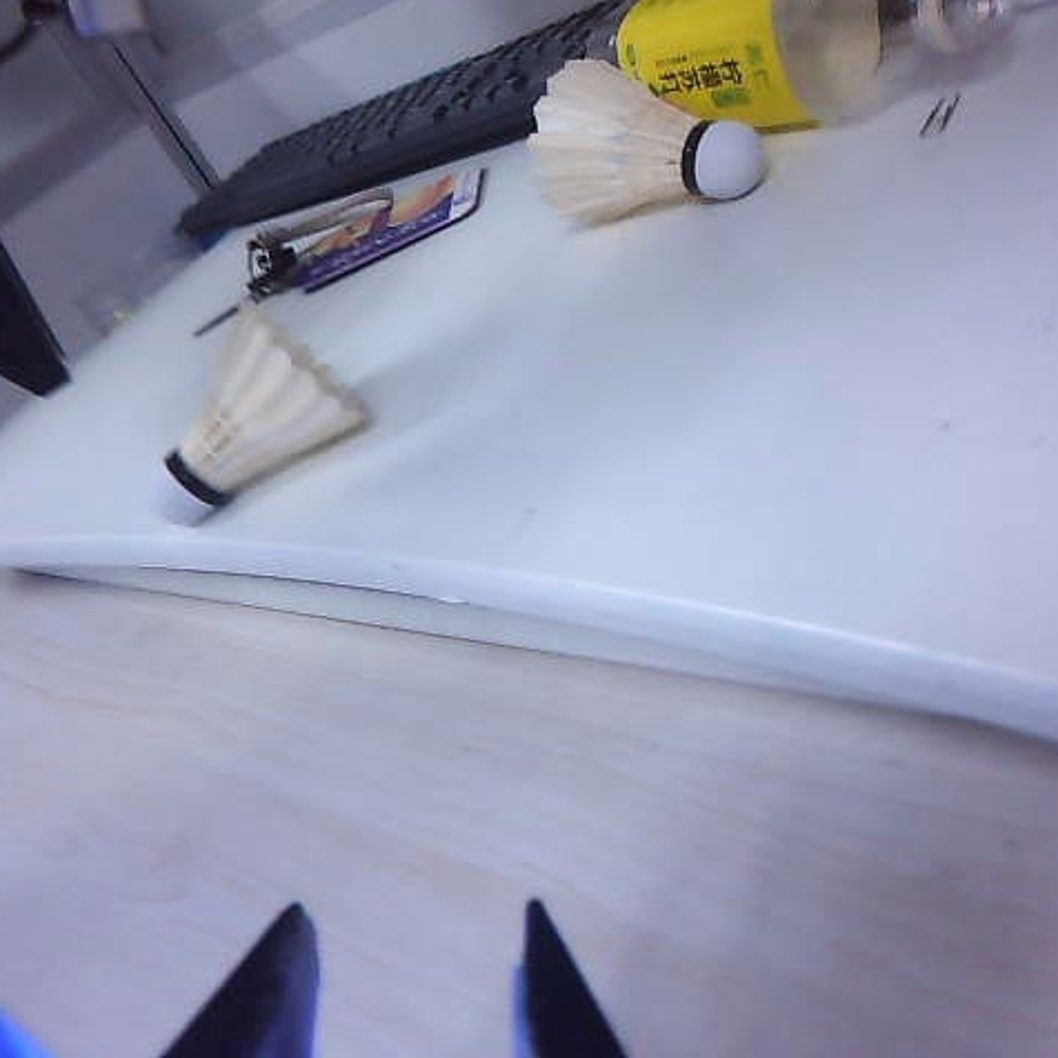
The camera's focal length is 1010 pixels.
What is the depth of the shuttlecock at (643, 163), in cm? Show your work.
True span ≈ 8.0 cm
Edges: (535, 116), (724, 199)
Apparent span = √((724 - 535)² + (199 - 116)²) = 206 px
Distance = focal length · true span / apparent span = 1010 · 8.0 / 206 = 39.2 cm
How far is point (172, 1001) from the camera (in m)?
0.293
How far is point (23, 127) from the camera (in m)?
0.869
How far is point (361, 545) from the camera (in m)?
0.319
